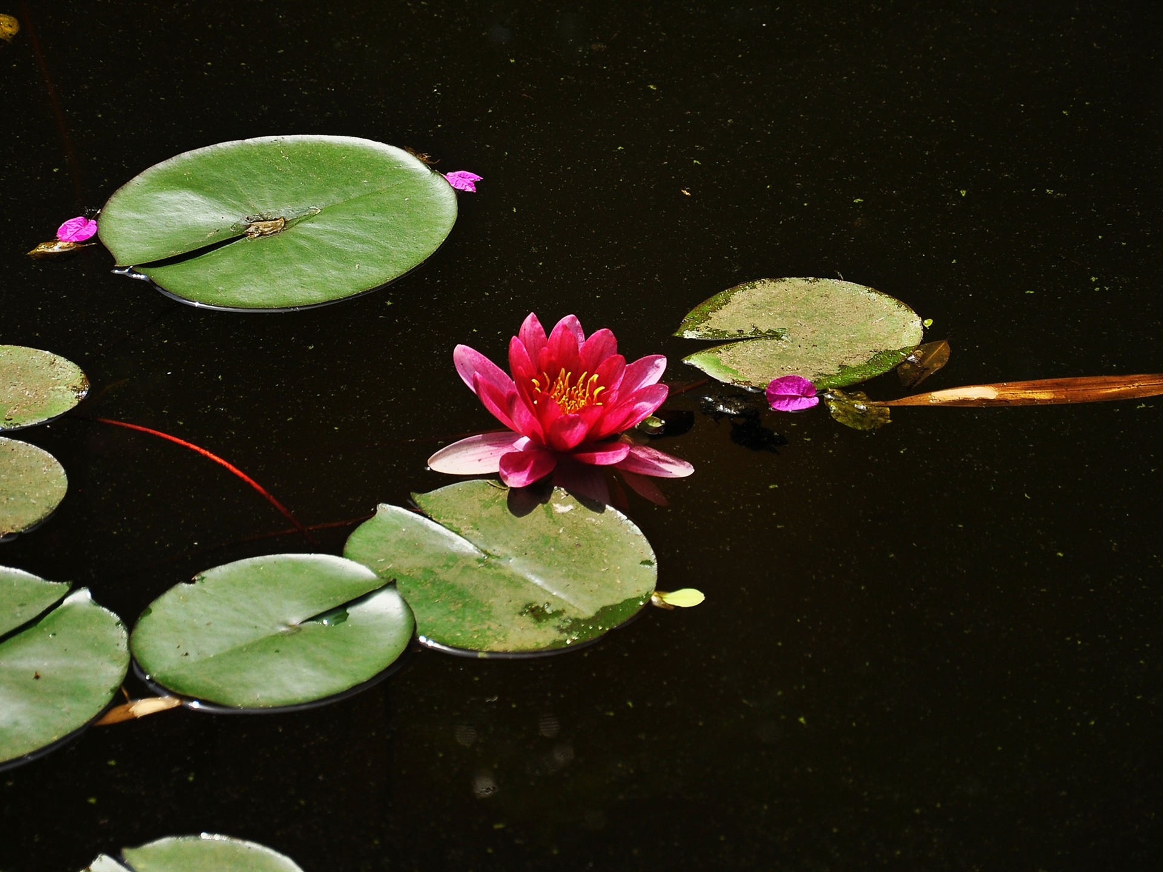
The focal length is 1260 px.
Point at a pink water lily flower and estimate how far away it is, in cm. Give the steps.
Pixel: (561, 409)
Edge pixels: (428, 458), (665, 398)
Size in the image = sqrt((665 - 428)**2 + (458 - 398)**2) = 244 px
True size ~ 11.7 cm
Depth = focal length * true size / size in the image = 1260 * 11.7 / 244 = 60.4 cm
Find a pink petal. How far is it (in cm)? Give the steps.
Pixel: (475, 453)
Edge pixels: (429, 466), (520, 439)
Size in the image = sqrt((520 - 429)**2 + (466 - 439)**2) = 95 px
True size ~ 4.5 cm
Depth = focal length * true size / size in the image = 1260 * 4.5 / 95 = 59.7 cm
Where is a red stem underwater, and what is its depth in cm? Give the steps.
Pixel: (218, 462)
Edge pixels: (91, 418), (314, 538)
Size in the image = sqrt((314 - 91)**2 + (538 - 418)**2) = 253 px
True size ~ 11.7 cm
Depth = focal length * true size / size in the image = 1260 * 11.7 / 253 = 58.3 cm
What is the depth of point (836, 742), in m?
0.531
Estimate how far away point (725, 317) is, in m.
0.673
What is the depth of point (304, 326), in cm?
66.9
